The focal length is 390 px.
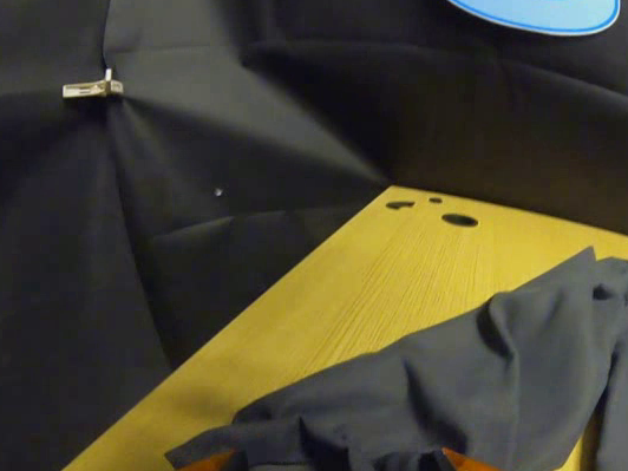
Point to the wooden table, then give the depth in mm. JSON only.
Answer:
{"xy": [342, 318], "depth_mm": 279}

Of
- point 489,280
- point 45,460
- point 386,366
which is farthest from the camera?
point 45,460

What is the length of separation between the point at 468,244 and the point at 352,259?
16.2 cm

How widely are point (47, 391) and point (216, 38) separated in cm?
71.1

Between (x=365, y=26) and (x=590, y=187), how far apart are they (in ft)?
1.525

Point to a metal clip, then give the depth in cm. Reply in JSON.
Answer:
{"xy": [89, 90], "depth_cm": 47.6}

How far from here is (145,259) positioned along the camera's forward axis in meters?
0.618

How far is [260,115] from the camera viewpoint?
61.9 cm

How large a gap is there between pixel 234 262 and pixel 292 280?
35.9 cm

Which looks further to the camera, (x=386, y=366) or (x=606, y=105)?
(x=606, y=105)

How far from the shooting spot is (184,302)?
65.6 centimetres

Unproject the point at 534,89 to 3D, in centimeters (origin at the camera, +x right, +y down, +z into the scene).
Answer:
(31.9, -26.6, 46.2)

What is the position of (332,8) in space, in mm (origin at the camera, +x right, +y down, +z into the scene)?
(20, -411, 498)

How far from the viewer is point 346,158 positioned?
2.213 feet

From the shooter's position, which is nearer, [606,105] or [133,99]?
[606,105]

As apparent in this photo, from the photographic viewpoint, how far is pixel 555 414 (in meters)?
0.161

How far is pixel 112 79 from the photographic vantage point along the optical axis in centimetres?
50.8

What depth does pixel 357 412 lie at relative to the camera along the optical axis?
17.8 centimetres

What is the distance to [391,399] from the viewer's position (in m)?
0.188
